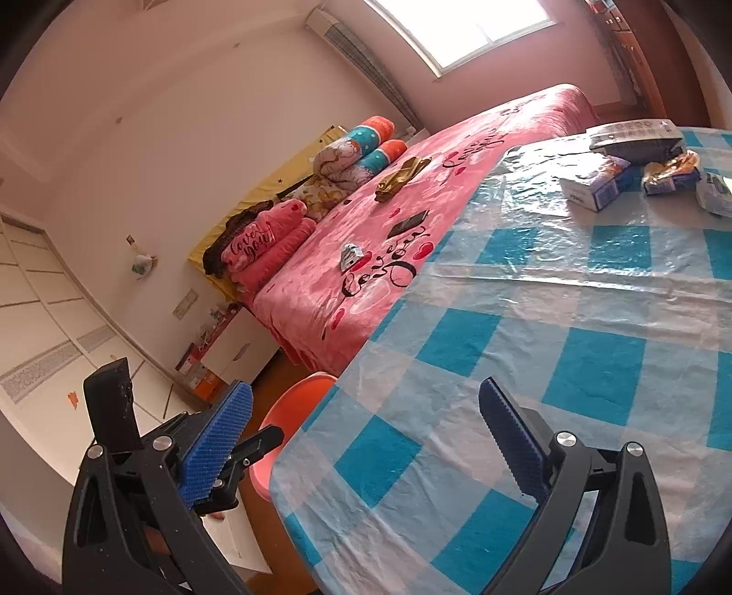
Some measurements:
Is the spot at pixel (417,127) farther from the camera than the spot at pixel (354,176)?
yep
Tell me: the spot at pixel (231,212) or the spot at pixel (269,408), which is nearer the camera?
the spot at pixel (269,408)
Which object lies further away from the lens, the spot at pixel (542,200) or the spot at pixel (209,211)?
the spot at pixel (209,211)
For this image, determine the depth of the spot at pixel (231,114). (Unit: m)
around 1.90 meters
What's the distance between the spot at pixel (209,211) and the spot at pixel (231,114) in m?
around 0.97 meters
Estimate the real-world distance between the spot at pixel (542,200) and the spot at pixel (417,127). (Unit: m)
around 3.02 meters
